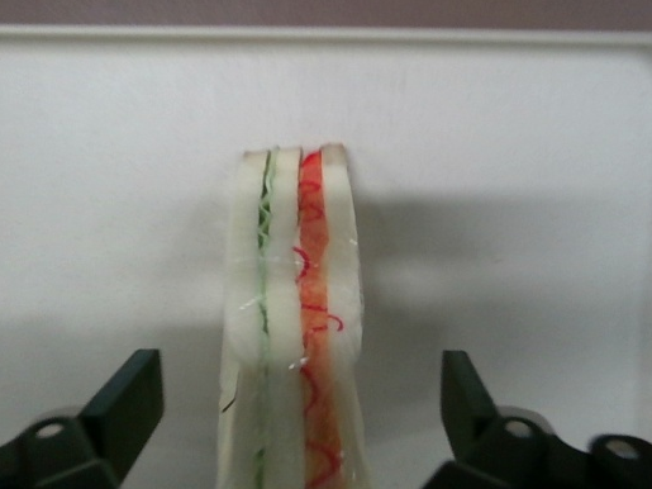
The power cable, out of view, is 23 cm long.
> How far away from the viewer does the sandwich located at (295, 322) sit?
16 centimeters.
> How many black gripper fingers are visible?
Two black gripper fingers are visible.
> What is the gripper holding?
The gripper isn't holding anything.
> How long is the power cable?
The power cable is 23 cm long.
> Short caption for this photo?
Wrapped sandwich on a white surface
